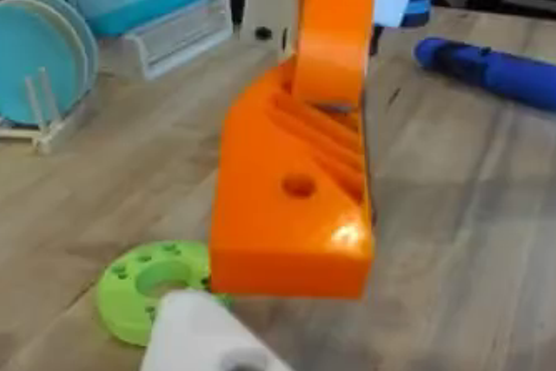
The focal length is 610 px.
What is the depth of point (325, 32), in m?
0.162
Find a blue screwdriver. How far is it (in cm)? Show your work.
Location: (540, 84)
Opposite edges: (499, 93), (511, 55)
Size in pixels = √((511 - 499)² + (93 - 55)²) = 40 px
Real size ≈ 4.3 cm
Depth = focal length × real size / size in pixels = 610 × 4.3 / 40 = 65.6 cm
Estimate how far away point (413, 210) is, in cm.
50.4
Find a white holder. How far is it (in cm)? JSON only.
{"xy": [55, 125], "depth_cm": 59.7}
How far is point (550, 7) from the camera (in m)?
1.664
